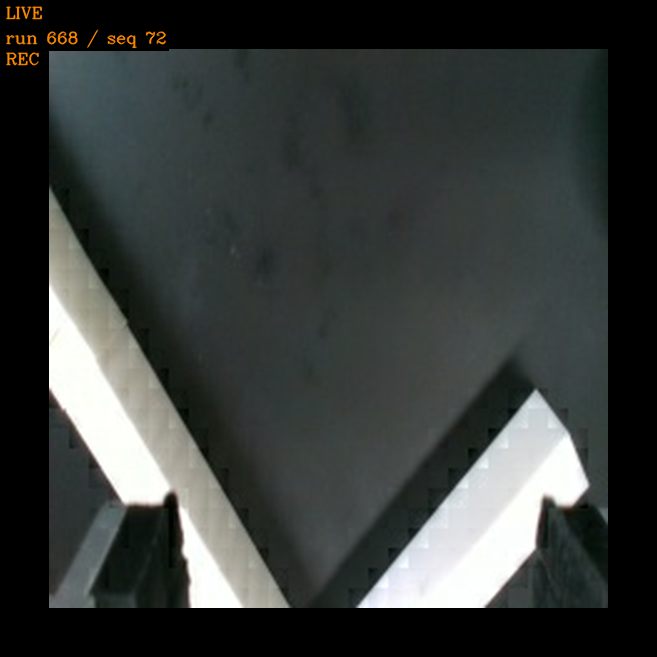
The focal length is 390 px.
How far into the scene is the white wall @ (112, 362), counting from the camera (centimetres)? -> 17.8 cm
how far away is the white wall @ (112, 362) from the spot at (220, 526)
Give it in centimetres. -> 6.7 cm
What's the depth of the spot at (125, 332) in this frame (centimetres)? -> 19.3 cm
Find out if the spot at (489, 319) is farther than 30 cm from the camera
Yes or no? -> No
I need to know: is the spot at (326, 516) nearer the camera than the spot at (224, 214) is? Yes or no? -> No
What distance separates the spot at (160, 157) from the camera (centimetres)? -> 18.6 cm
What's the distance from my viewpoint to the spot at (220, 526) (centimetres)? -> 19.8 cm
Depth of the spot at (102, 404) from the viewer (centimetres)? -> 17.2 cm
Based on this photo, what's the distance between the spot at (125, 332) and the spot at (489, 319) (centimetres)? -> 18.3 cm
